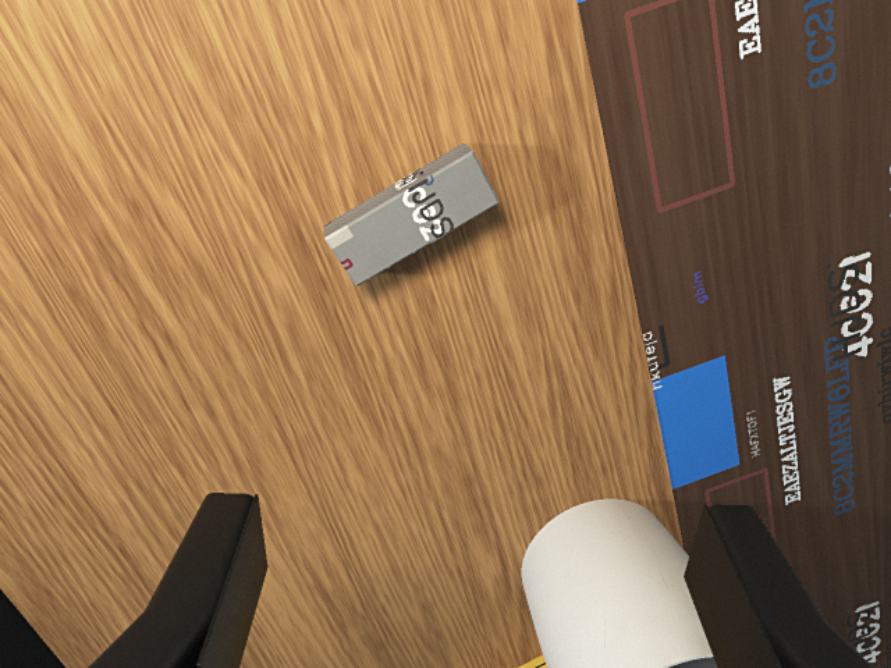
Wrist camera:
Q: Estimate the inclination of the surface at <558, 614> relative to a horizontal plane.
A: roughly 88°
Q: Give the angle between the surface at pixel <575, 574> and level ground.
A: roughly 87°
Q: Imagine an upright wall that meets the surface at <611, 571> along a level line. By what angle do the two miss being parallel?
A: roughly 2°
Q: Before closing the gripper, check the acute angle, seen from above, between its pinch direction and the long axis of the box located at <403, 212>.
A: roughly 30°
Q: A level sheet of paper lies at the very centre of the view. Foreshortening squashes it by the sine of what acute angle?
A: roughly 64°
